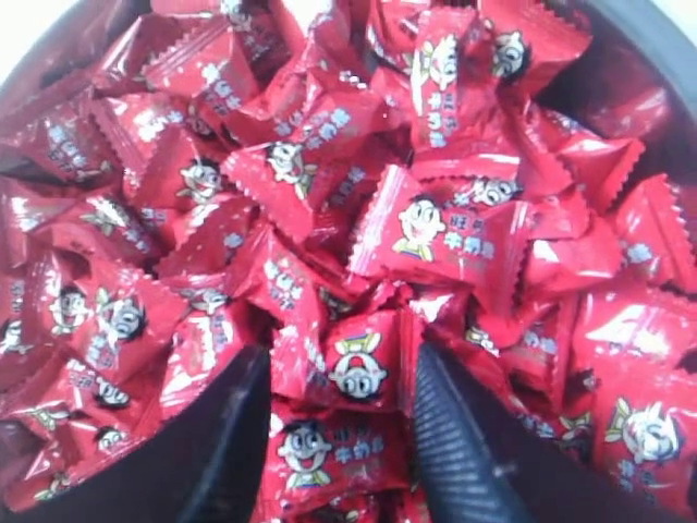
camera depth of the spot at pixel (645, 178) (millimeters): 137
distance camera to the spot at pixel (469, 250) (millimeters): 132
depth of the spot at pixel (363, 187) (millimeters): 154
